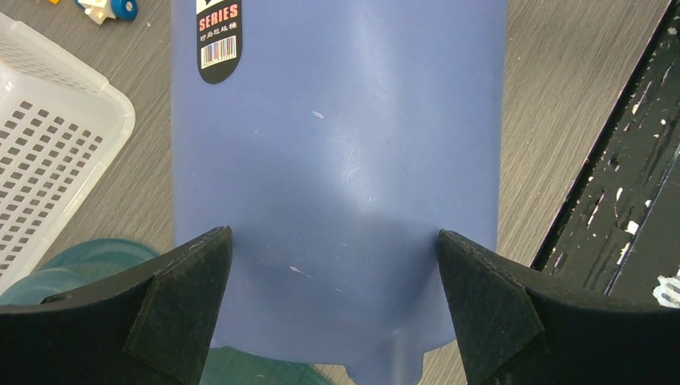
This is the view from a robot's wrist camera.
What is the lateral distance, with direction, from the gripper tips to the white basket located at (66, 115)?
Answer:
Left 257 mm.
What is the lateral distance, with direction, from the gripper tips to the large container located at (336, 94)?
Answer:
Right 1 mm.
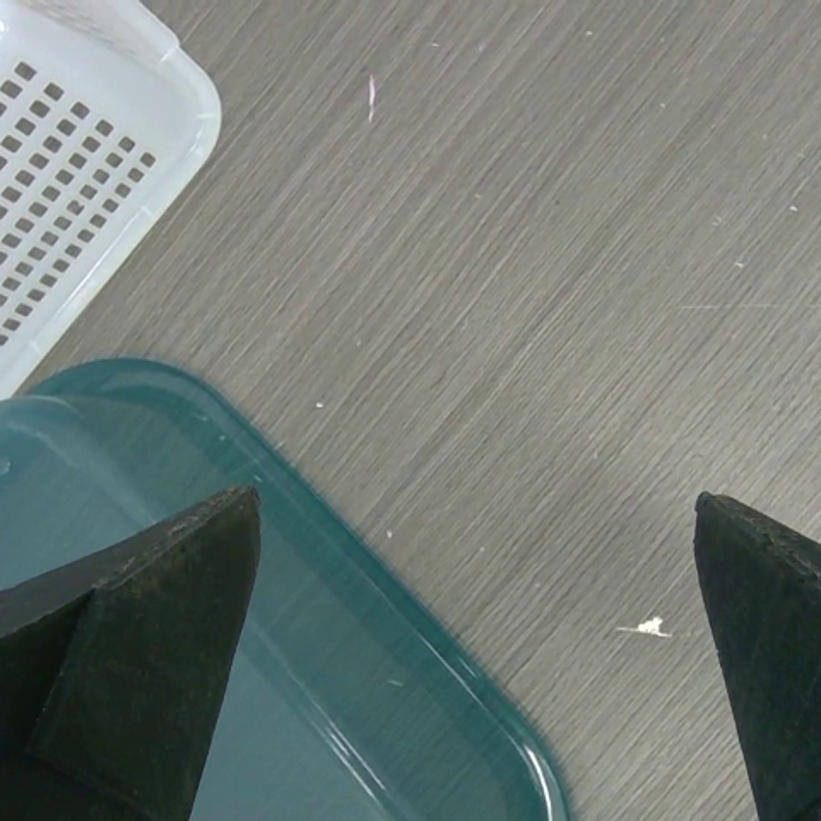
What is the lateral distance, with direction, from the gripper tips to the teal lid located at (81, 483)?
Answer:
Left 159 mm.
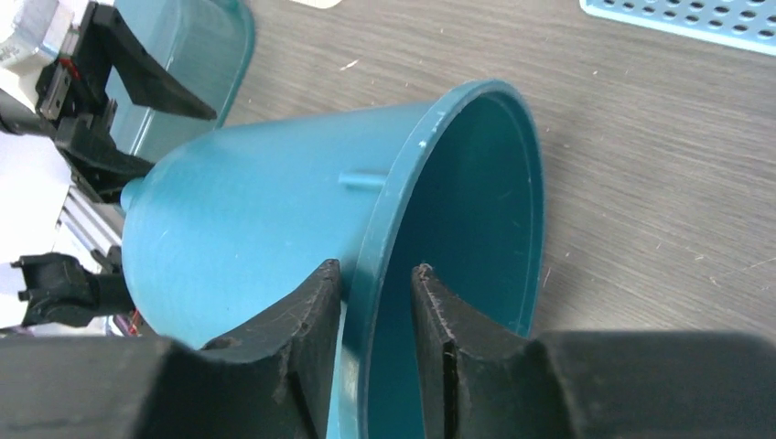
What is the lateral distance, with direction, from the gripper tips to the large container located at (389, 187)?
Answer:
Right 5 mm.
